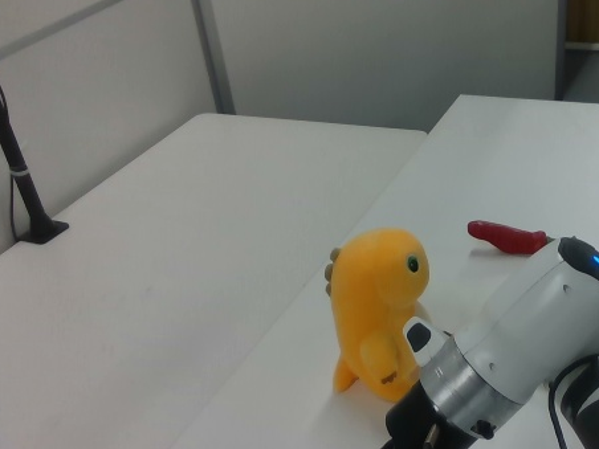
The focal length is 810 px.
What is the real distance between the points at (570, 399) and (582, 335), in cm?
7.7
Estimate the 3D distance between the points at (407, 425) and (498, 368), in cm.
9.7
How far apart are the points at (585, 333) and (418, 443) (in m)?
0.168
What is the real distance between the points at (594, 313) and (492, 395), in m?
0.105
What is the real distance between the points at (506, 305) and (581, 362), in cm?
9.2
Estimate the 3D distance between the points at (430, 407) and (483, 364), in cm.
7.6
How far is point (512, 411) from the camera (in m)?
0.676
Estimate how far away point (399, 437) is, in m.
0.693
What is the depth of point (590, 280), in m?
0.629
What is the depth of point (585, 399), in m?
0.683
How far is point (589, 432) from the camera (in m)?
0.682
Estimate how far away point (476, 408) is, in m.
0.664
